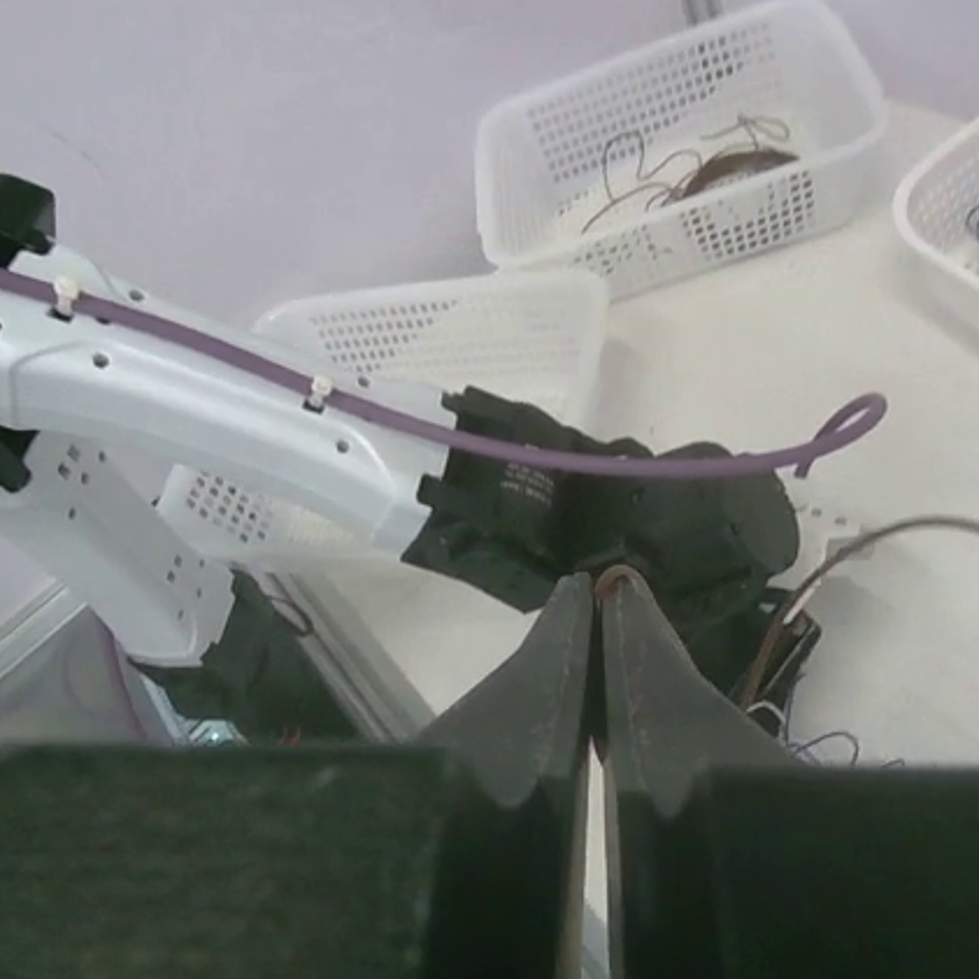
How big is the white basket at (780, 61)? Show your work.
True size ≈ 35.1 cm
Opposite edges: (479, 219), (880, 90)
Apparent size = √((880 - 479)² + (219 - 90)²) = 421 px
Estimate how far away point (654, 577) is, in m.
0.397
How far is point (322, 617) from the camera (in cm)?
73.4
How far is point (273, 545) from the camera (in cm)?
77.9
